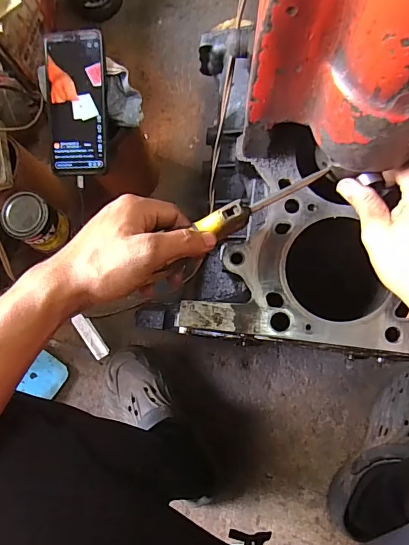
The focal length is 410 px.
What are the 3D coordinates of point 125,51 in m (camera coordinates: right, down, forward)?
(-0.147, -0.407, 0.794)

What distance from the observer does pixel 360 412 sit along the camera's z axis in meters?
0.637

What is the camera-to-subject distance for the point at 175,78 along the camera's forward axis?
77.8 centimetres

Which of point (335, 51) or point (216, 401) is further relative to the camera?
point (216, 401)

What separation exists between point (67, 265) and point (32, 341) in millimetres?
56

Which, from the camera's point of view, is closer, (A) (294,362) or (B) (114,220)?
(B) (114,220)

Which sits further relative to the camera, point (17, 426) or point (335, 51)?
point (17, 426)

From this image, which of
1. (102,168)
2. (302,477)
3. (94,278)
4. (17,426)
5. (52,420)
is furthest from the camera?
(302,477)

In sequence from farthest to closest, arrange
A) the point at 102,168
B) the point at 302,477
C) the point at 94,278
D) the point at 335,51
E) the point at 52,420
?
the point at 302,477 > the point at 102,168 > the point at 52,420 > the point at 94,278 > the point at 335,51

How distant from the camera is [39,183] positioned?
627 millimetres

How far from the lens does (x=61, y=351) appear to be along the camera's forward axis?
0.696 m

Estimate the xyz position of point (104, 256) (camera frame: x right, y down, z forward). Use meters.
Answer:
(-0.069, -0.010, 0.281)

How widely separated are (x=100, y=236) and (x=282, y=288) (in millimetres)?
166

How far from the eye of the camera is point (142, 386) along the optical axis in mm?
620

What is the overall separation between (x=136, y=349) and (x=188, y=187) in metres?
0.300

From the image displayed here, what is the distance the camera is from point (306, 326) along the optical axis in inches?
14.06

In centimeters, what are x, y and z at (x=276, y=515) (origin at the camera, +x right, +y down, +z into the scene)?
(11.3, 38.4, 62.2)

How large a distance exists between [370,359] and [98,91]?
21.71 inches

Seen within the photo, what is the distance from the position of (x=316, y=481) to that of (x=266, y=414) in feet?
0.412

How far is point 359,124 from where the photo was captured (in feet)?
0.860

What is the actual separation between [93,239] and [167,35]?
65.1cm

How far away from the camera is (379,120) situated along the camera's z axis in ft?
0.824

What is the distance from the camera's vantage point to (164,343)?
2.242 ft
